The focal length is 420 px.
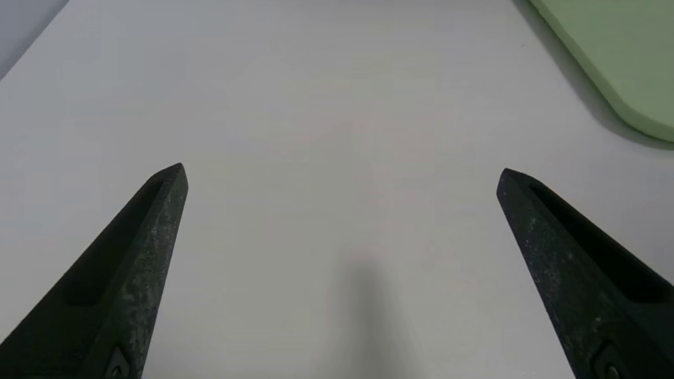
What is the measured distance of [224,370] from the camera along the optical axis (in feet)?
0.536

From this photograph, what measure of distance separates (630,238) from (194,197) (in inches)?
8.52

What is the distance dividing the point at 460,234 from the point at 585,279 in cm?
12.0

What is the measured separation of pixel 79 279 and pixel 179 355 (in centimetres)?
10.6

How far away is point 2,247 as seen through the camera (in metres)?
0.202

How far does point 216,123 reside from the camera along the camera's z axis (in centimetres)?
26.4

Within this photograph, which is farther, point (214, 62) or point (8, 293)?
point (214, 62)

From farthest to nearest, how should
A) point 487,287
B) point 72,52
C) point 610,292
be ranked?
point 72,52
point 487,287
point 610,292

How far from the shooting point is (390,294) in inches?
7.30

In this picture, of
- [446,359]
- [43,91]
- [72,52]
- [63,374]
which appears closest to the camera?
[63,374]

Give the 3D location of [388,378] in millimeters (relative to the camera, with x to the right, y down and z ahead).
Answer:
(19, 73, 162)

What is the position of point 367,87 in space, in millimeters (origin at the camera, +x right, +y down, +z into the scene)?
(20, -69, 288)

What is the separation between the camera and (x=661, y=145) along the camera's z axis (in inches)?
9.67

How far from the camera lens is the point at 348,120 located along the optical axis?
0.868 ft

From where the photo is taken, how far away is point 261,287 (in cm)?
18.8

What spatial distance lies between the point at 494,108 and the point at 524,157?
44 millimetres

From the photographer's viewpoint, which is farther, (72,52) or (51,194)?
(72,52)

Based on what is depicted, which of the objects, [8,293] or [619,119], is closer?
[8,293]

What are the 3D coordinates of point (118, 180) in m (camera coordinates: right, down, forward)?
(-0.126, -0.005, 0.233)

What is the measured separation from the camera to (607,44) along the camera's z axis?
0.313 meters

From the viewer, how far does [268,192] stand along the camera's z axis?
225 millimetres

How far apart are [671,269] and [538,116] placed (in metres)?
0.110

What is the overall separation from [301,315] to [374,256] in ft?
0.145
